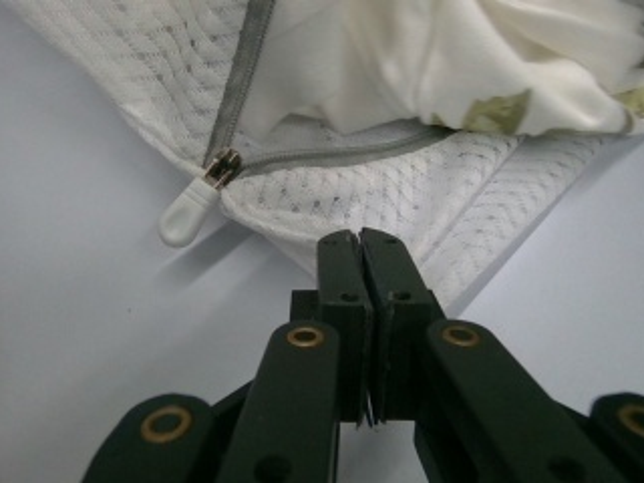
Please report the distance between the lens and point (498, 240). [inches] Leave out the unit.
5.0

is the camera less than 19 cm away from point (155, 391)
yes

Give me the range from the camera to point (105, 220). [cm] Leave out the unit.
13.4

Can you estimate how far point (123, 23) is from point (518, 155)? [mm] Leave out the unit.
134

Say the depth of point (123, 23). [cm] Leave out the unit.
12.6

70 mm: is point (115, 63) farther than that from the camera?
yes

